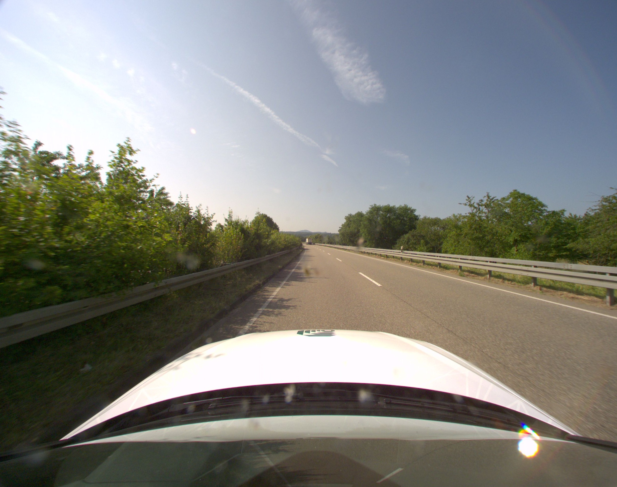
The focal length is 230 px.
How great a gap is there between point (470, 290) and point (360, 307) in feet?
14.4

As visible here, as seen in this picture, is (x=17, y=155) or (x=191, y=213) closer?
(x=17, y=155)

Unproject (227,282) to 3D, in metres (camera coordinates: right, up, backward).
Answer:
(-2.79, -1.29, -7.57)

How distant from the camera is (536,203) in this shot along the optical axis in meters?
34.7

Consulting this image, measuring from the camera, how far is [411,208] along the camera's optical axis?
236 feet

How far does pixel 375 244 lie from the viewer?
70.9 metres

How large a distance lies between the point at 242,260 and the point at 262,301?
4.43m

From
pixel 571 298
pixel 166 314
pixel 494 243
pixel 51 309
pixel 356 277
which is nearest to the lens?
pixel 51 309

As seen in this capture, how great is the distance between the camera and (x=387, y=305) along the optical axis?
5.69 m

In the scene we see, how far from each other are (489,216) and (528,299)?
31642 millimetres

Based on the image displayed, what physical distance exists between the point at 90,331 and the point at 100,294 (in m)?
0.88

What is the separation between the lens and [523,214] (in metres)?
30.0

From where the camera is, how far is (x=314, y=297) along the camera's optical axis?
6.68m

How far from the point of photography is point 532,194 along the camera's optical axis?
3705 centimetres

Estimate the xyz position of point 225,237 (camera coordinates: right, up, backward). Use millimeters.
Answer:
(-3446, 167, -9054)

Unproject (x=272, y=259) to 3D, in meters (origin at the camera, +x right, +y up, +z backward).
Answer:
(-2.82, -1.19, -16.13)

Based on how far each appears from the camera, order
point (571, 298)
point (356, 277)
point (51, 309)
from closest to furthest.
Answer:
point (51, 309), point (571, 298), point (356, 277)

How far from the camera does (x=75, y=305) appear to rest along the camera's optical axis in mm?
2766

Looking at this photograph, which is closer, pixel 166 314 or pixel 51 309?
pixel 51 309

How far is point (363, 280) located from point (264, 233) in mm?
6209

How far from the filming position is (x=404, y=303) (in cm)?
593

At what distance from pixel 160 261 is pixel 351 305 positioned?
4.19 m

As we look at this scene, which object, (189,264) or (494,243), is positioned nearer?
(189,264)
